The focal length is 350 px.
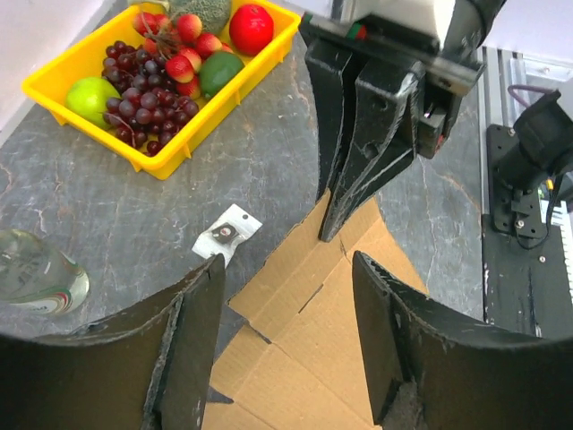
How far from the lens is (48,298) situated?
350 millimetres

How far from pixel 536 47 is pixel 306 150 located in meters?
0.509

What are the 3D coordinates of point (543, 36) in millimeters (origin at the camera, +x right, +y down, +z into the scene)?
(463, -330, 640)

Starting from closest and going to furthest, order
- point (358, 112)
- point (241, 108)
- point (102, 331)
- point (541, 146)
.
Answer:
point (102, 331) < point (358, 112) < point (541, 146) < point (241, 108)

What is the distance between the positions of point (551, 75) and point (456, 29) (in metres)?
0.668

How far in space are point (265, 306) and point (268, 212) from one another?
0.866ft

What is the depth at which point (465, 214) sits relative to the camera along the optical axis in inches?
19.92

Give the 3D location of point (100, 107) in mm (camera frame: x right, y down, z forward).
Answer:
(-261, -149, 475)

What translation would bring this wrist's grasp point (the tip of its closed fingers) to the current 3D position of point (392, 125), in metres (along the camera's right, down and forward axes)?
(0.046, -0.059, 0.004)

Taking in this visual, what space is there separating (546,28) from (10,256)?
33.99 inches

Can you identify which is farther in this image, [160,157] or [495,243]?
[495,243]

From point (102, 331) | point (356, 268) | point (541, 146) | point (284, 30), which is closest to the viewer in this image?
point (102, 331)

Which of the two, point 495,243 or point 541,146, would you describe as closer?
point 541,146

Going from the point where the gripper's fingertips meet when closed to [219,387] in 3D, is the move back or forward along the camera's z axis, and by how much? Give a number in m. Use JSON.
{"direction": "forward", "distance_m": 0.079}

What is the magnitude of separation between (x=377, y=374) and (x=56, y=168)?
1.780 feet

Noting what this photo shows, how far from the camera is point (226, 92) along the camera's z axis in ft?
1.630

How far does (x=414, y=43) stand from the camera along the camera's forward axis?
13.9cm

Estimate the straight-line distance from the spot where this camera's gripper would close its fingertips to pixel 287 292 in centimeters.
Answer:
9.3

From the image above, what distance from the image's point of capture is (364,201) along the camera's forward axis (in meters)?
0.229

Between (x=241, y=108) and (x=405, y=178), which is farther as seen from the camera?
(x=241, y=108)

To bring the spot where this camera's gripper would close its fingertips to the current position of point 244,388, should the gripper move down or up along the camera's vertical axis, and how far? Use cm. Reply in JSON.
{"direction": "down", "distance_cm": 9.8}

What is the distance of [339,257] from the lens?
25.9 cm

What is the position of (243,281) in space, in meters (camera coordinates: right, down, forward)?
(-0.061, 0.082, 0.438)

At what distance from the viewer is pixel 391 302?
91mm

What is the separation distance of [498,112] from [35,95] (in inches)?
28.24

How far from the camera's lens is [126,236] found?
454 millimetres

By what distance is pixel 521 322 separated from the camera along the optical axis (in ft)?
1.435
